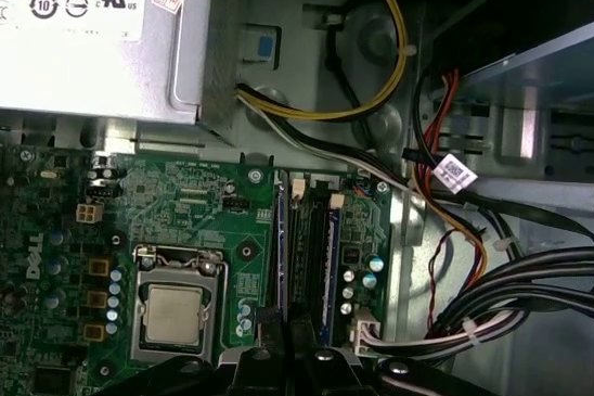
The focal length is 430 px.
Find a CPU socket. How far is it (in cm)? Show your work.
Location: (179, 279)
Edge pixels: (135, 303), (225, 306)
Size in pixels = √((225 - 135)² + (306 - 303)²) = 90 px
Physical size ≈ 5.0 cm
Distance from the camera = focal length · physical size / size in pixels = 430 · 5.0 / 90 = 23.9 cm
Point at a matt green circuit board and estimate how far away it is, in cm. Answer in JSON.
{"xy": [59, 273], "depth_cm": 24.5}
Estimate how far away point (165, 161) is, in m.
0.25
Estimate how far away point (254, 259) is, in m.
0.24
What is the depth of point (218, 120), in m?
0.15
